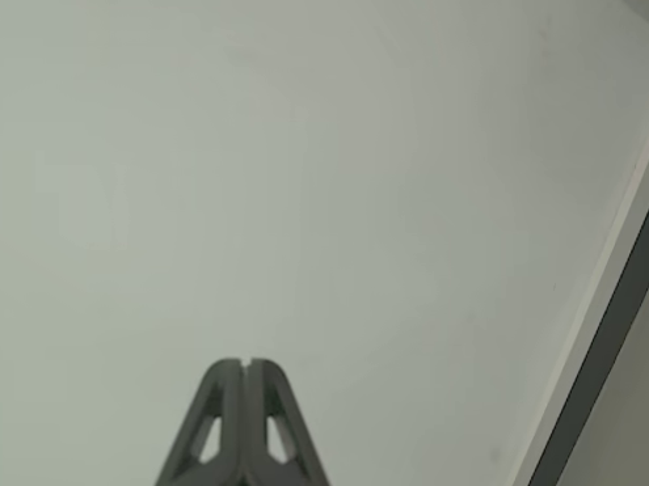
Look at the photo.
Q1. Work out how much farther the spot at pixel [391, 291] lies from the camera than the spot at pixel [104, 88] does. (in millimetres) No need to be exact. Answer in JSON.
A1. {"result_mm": 122}

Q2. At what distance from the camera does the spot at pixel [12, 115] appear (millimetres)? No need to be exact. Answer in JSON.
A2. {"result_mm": 598}

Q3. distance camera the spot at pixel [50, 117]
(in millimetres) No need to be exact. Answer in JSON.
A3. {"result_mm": 603}

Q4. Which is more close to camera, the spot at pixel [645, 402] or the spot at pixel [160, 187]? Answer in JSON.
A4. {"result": "spot at pixel [160, 187]"}

